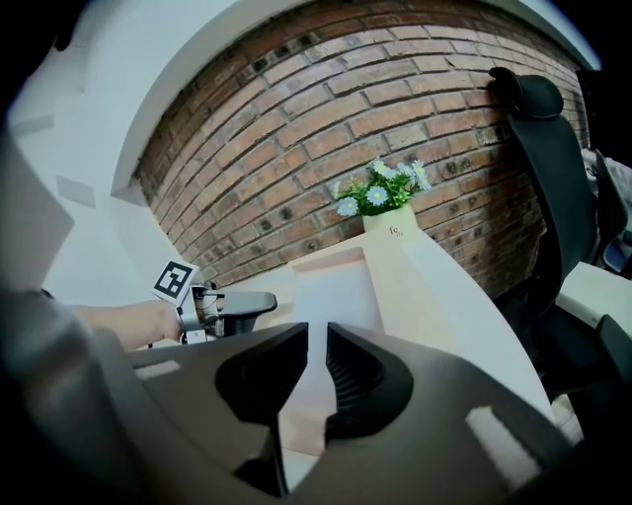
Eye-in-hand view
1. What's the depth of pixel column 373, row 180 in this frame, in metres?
0.296 metres, roughly.
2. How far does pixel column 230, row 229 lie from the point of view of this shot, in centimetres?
Pixel column 230, row 229 sits about 46.0 centimetres away.
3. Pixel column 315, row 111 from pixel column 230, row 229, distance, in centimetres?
Looks like 42.8 centimetres.
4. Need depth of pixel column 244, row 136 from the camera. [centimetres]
Looks like 31.9 centimetres.
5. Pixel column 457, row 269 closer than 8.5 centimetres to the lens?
No
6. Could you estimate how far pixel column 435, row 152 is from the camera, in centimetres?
It's about 28.2 centimetres away.
